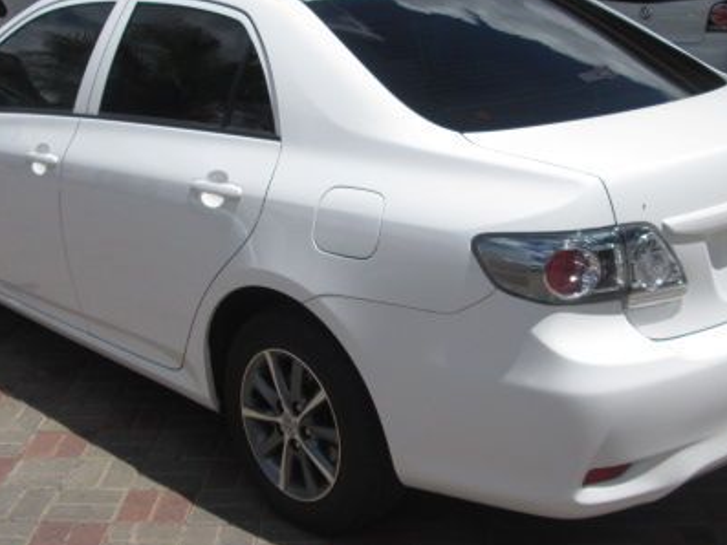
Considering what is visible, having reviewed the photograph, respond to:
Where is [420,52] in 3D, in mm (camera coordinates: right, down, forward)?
(169, -656, 3467)

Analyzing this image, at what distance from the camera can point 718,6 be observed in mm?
10964

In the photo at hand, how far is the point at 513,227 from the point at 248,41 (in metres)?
1.26

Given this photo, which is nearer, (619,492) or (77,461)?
(619,492)

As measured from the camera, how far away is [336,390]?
3.20 metres

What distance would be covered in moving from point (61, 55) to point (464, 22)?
1.67m

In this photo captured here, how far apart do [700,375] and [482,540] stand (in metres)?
0.98

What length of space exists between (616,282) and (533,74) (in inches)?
38.9

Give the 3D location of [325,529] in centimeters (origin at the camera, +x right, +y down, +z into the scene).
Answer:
(-11, 76, 345)

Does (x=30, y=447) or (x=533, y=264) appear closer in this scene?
(x=533, y=264)

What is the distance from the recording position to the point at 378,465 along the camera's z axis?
322cm

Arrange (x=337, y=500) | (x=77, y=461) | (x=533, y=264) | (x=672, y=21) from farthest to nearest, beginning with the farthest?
(x=672, y=21) → (x=77, y=461) → (x=337, y=500) → (x=533, y=264)

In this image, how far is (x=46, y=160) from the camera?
4256mm

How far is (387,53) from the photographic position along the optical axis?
3.41 m

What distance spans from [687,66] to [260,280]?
67.3 inches

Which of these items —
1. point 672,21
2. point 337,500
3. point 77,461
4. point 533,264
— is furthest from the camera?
point 672,21

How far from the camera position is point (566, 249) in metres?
2.74

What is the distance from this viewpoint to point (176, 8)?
393cm

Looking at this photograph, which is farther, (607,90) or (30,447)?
(30,447)

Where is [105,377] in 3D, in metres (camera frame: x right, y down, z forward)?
(-1.08, 0.44, 4.89)

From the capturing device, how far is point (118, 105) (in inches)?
161

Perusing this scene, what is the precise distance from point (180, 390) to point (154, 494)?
1.16 ft

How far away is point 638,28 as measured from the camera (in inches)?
165
